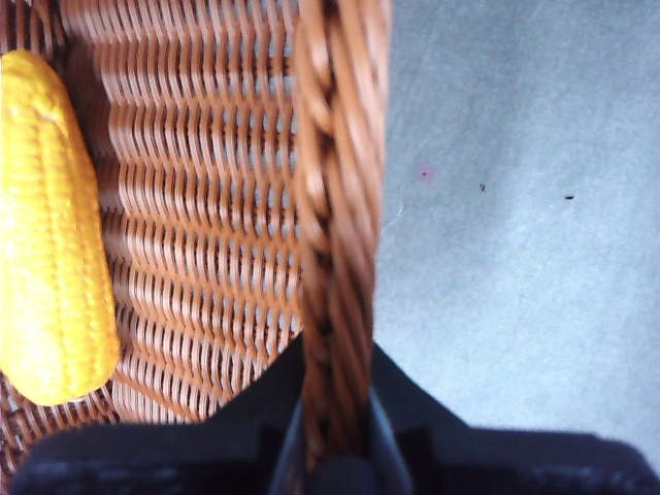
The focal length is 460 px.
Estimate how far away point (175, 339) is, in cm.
20.2
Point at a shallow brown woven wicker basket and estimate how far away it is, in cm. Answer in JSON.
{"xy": [239, 170], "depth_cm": 17.6}
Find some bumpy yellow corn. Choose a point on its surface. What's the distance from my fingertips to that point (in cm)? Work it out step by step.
Where the fingertips would meet: pixel (337, 335), depth ≈ 13.4 cm
Bumpy yellow corn: pixel (58, 332), depth ≈ 19.6 cm
Forward = object depth − fingertip depth = 19.6 − 13.4 = 6.2 cm
Right of the fingertips ≈ -11.7 cm
Down from the fingertips ≈ 1.0 cm
Straight-line distance = √(forward² + right² + down²) = √(6.2² + (-11.7)² + 1.0²) = 13.3 cm
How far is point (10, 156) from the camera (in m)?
0.185
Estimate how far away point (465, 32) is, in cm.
27.8
